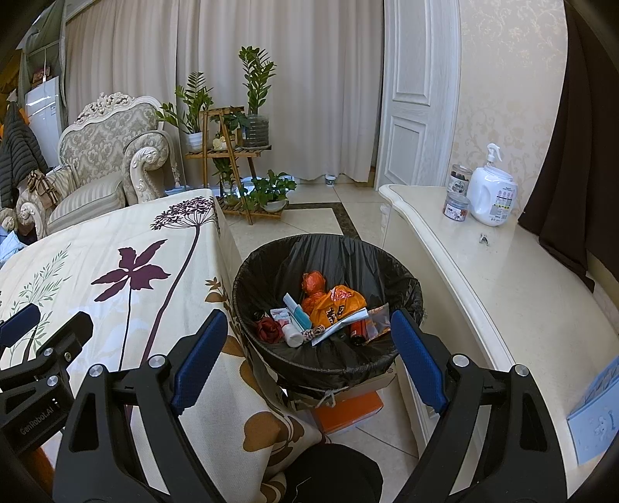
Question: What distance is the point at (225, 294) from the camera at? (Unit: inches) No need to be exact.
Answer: around 9 in

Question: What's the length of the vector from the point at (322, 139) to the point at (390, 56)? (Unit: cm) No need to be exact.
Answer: around 93 cm

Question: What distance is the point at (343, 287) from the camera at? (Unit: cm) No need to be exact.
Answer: around 35 cm

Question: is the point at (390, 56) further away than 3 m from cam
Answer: no

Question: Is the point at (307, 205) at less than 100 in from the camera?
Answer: yes

